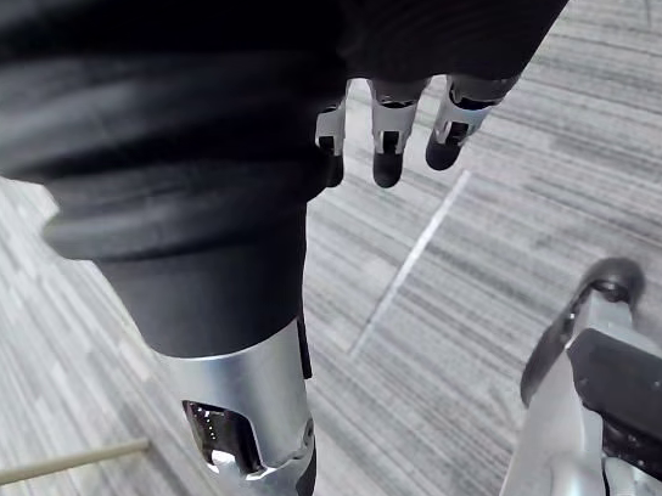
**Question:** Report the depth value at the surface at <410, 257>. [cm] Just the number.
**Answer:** 52.7

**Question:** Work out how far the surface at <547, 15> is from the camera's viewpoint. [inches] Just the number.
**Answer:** 3.3

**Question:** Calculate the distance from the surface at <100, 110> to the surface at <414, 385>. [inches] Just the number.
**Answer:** 19.7

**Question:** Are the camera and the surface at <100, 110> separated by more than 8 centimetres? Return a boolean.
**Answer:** False

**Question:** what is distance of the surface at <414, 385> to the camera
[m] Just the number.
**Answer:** 0.484

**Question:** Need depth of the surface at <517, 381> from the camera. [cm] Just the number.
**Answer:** 42.8

